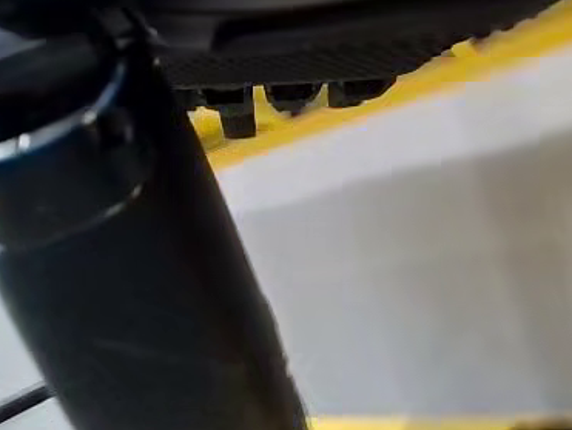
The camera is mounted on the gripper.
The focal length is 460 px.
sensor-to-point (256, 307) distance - 8 cm
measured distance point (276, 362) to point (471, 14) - 6 cm
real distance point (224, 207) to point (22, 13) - 4 cm
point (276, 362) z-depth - 9 cm
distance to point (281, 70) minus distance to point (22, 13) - 2 cm
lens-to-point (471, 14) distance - 6 cm
